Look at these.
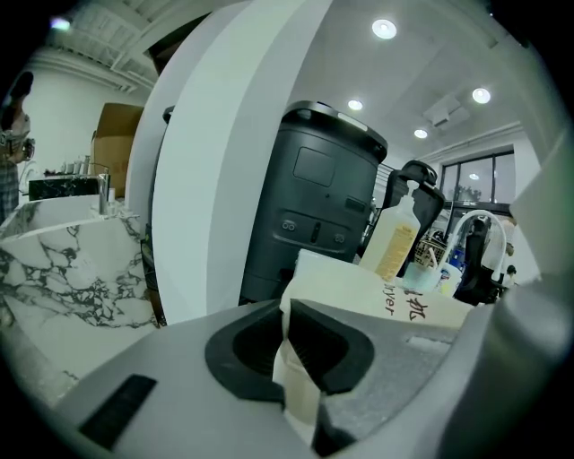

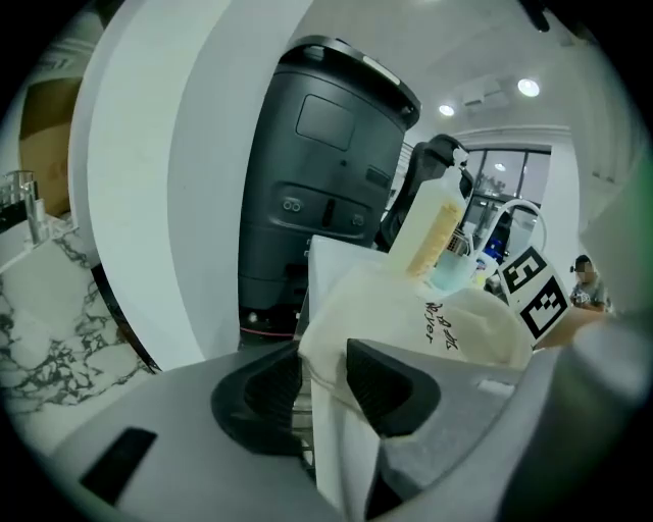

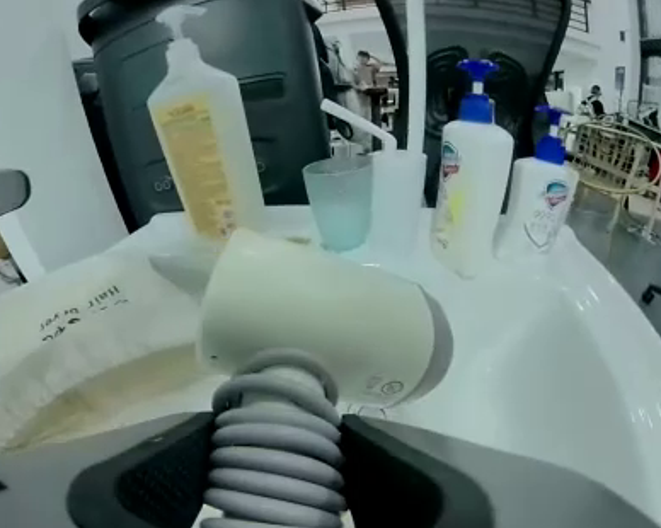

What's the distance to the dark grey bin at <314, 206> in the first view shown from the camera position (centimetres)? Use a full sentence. The distance between the camera and the dark grey bin at <314, 206> in the first view shown comes out to 51.5 cm.
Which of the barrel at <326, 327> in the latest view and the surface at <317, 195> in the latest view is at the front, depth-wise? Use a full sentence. Between the barrel at <326, 327> in the latest view and the surface at <317, 195> in the latest view, the one more in the foreground is the barrel at <326, 327> in the latest view.
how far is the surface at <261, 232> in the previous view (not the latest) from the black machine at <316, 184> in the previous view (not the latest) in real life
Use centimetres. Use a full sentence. The straight-line distance between the black machine at <316, 184> in the previous view (not the latest) and the surface at <261, 232> in the previous view (not the latest) is 21.2 cm.
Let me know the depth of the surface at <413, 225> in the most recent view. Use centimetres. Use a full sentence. The surface at <413, 225> in the most recent view is at a depth of 28.1 cm.
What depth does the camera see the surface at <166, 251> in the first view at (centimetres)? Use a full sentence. The camera sees the surface at <166, 251> in the first view at a depth of 27.3 cm.
